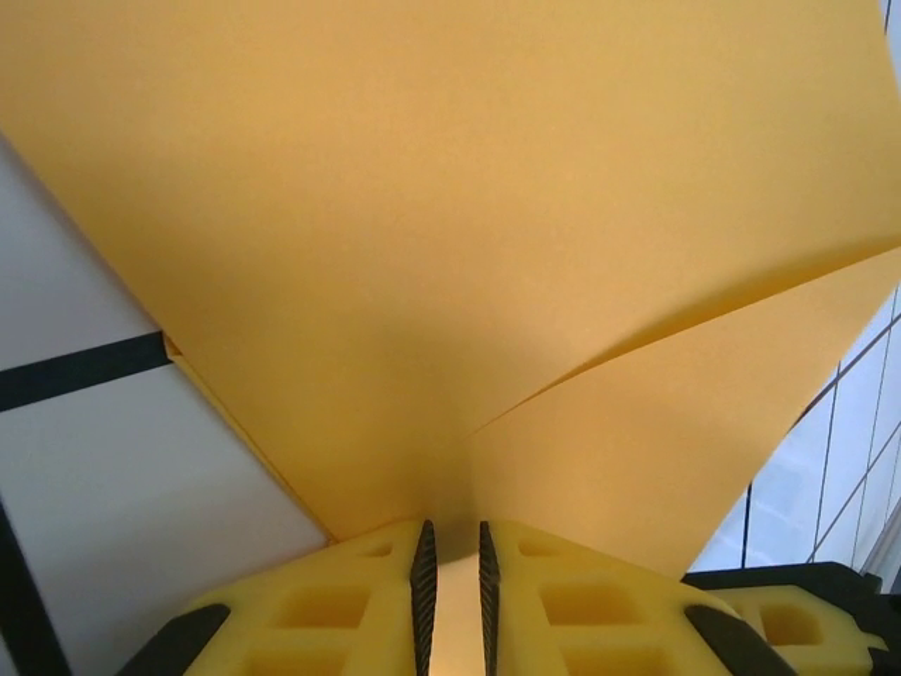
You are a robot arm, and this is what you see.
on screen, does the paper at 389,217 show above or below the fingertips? above
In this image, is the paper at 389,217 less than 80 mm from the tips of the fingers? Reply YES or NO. YES
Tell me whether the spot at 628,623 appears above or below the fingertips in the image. below
